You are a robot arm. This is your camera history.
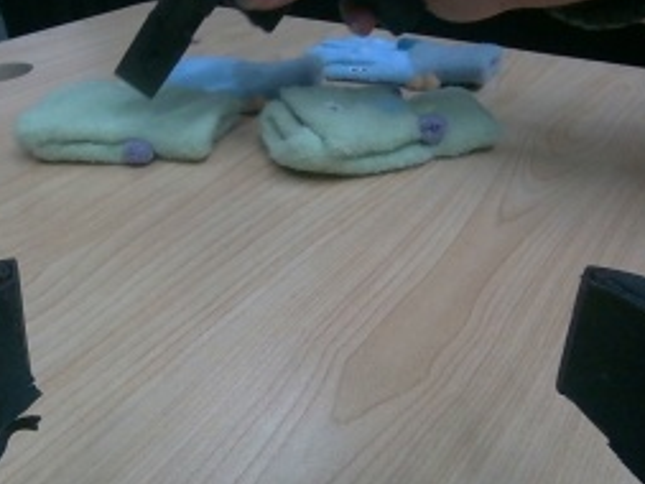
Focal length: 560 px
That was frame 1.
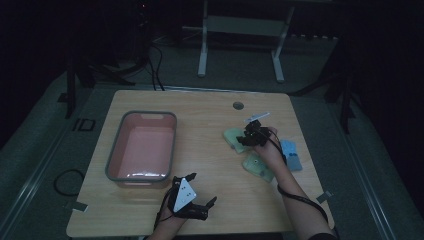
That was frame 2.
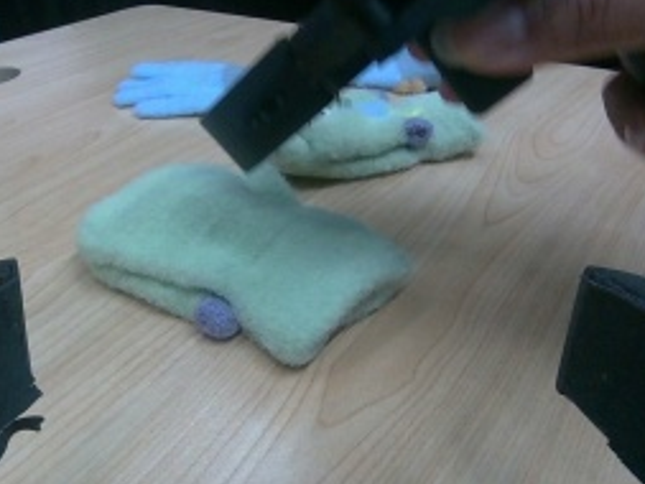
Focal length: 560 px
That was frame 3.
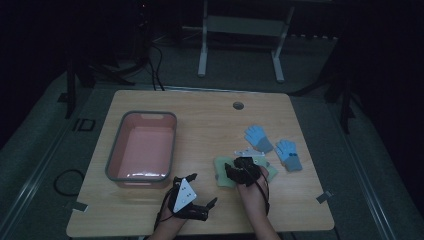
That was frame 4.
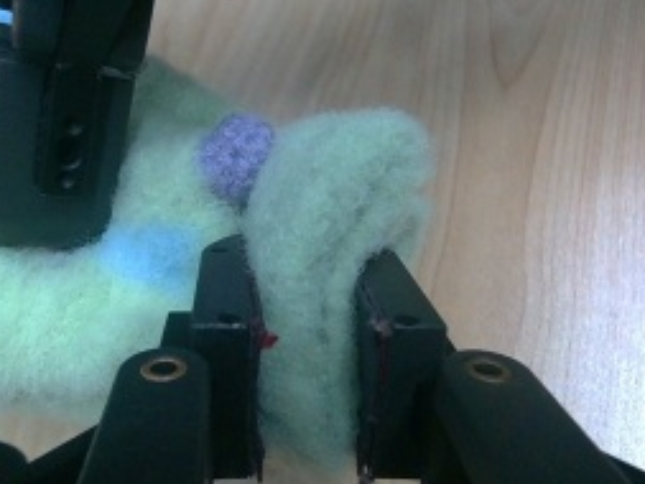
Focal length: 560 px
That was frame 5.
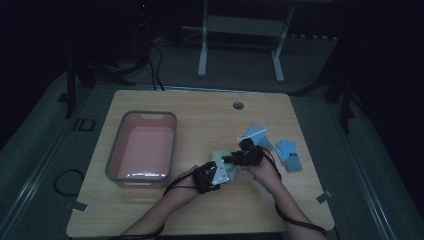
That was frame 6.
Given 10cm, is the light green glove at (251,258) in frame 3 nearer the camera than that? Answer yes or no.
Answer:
No
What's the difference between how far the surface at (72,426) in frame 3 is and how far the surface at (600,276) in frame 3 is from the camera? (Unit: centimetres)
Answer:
Close to 6.1cm.
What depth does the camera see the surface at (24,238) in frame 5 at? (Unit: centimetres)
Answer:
Roughly 8.7cm.
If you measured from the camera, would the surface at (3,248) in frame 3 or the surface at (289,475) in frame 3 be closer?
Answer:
Should be the surface at (289,475) in frame 3.
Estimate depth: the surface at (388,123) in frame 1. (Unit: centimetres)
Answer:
I'd say 27.5cm.
